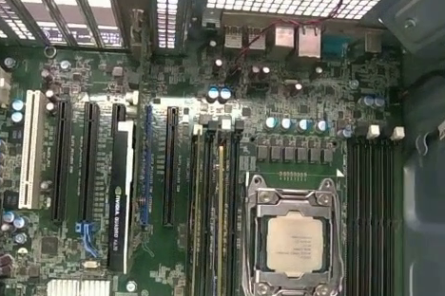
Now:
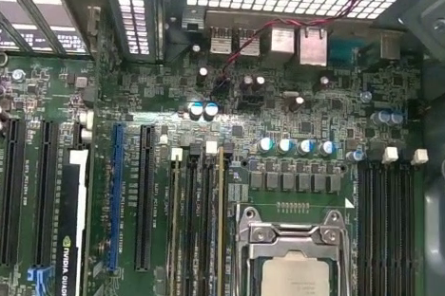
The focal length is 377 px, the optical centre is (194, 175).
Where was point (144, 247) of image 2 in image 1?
[169, 207]
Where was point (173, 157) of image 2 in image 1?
[195, 132]
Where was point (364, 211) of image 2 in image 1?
[352, 179]
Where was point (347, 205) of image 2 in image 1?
[338, 174]
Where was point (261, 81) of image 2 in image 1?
[267, 70]
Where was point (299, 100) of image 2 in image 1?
[298, 86]
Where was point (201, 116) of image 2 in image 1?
[216, 99]
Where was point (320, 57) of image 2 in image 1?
[315, 50]
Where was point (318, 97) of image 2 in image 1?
[313, 84]
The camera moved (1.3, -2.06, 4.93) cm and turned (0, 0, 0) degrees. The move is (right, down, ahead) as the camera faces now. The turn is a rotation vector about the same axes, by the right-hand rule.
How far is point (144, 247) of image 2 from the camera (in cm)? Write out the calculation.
In image 1: (169, 207)
Lens distortion: small
Without the rotation = (169, 207) rotated by (0, 0, 0) degrees = (169, 207)
Parallax in y = 207 − 247 = -40 px
Pixels from centre = 207 − 175 = 32 px
Depth = (focal length × move down − pixels from centre × move ahead) ÷ parallax = (377 × (-2.06) − 32 × 4.93) ÷ (-40) = (-776.62 − 157.76) ÷ (-40) = -934.38 ÷ (-40) = 23.4 cm
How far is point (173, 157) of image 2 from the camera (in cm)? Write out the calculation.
In image 1: (195, 132)
Lens distortion: small
Without the rotation = (195, 132) rotated by (0, 0, 0) degrees = (195, 132)
Parallax in y = 132 − 157 = -25 px
Pixels from centre = 132 − 175 = -43 px
Depth = (focal length × move down − pixels from centre × move ahead) ÷ parallax = (377 × (-2.06) − (-43) × 4.93) ÷ (-25) = (-776.62 − (-211.99)) ÷ (-25) = -564.63 ÷ (-25) = 22.6 cm
